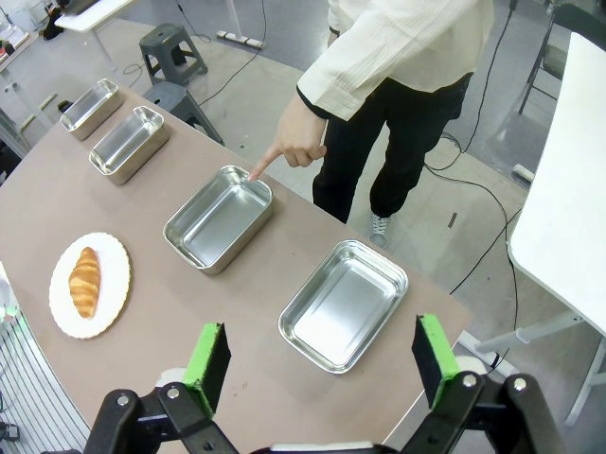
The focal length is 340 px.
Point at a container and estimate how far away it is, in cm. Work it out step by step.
Position in the image: (223, 215)
Opposite edges: (183, 258), (254, 181)
Apparent size = √((254 - 183)² + (258 - 181)²) = 105 px
Real size ≈ 19.0 cm
Distance from the camera = focal length × real size / apparent size = 340 × 19.0 / 105 = 61.5 cm
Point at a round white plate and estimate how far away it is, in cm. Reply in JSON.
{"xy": [115, 264], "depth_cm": 59.9}
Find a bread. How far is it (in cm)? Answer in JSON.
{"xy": [85, 278], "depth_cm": 55.9}
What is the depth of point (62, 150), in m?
0.782
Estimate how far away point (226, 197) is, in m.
0.647
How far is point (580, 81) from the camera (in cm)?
72.6
